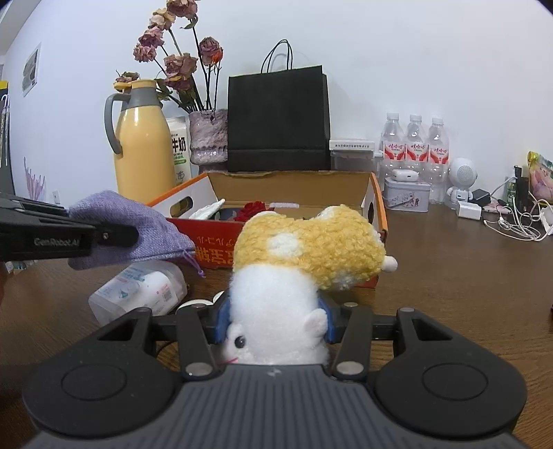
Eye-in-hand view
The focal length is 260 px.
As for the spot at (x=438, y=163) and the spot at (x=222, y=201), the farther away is the spot at (x=438, y=163).
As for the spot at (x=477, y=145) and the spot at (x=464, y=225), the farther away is the spot at (x=477, y=145).
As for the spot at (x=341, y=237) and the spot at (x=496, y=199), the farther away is the spot at (x=496, y=199).
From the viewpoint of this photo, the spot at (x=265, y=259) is 136 millimeters away.
